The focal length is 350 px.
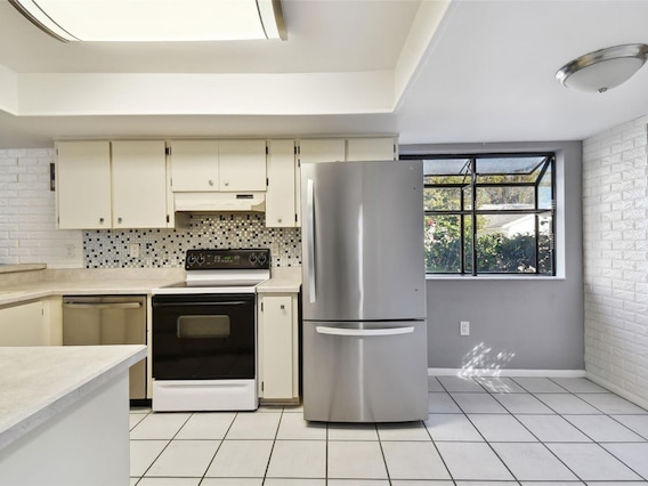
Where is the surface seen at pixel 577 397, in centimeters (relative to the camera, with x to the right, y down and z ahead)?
(191, 116, 268)

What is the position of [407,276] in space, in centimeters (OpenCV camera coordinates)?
(53, 21, 223)

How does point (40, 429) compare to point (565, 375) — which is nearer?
point (40, 429)

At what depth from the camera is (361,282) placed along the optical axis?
223 centimetres

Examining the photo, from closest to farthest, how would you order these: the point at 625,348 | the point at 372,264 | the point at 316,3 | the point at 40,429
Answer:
the point at 40,429
the point at 316,3
the point at 372,264
the point at 625,348

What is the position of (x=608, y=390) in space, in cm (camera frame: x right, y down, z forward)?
(223, 116, 279)

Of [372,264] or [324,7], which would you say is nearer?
[324,7]

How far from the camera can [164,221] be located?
9.09 feet

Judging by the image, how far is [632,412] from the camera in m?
2.43

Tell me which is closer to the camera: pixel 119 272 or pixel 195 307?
pixel 195 307

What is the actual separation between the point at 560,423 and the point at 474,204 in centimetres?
179

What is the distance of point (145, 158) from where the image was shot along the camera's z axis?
2.75 metres

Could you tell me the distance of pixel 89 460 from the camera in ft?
2.73

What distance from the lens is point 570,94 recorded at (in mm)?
2129

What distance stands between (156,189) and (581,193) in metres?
3.57

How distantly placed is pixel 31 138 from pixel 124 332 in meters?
1.73

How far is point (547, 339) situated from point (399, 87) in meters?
2.53

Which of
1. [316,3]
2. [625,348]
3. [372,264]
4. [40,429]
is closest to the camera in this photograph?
[40,429]

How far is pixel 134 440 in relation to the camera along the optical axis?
2.10 m

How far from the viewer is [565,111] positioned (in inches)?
95.2

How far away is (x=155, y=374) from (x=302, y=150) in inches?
76.8

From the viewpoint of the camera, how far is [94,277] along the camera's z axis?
118 inches

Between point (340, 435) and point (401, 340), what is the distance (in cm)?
69
